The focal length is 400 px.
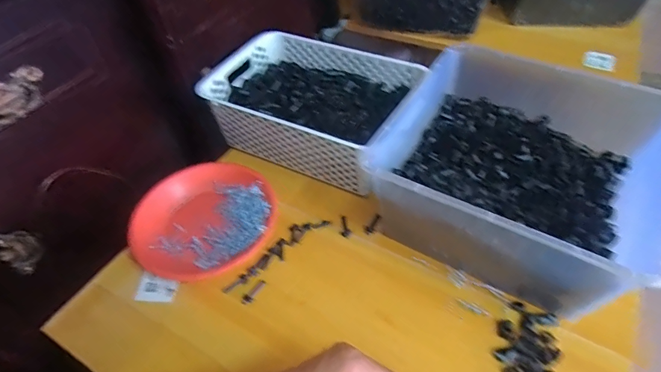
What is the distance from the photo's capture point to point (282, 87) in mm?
682

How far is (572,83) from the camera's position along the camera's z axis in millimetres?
562

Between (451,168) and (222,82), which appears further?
(222,82)

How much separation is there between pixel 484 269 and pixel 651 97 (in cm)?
30.8

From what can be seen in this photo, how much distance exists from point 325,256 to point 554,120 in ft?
1.277

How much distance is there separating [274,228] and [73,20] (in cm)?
34.0

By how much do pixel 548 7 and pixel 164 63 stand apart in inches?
30.46

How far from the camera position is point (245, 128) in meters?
0.609

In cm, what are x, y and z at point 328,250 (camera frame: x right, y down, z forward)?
(-0.2, 8.4, 53.1)

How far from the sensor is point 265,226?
53.1cm

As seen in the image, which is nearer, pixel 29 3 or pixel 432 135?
pixel 29 3

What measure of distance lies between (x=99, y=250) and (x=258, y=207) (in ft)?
0.858

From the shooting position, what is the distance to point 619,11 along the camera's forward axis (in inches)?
33.28

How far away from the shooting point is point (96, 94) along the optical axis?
0.550 metres

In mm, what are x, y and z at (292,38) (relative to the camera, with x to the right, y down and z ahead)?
(-66, -254, 698)

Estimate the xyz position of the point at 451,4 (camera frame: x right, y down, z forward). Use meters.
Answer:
(0.260, -0.391, 0.870)

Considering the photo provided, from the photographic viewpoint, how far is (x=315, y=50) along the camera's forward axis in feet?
2.277

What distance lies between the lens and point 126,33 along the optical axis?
0.527 metres

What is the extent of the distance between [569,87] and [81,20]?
636 millimetres

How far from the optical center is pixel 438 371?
0.431 m

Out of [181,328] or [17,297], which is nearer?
[181,328]
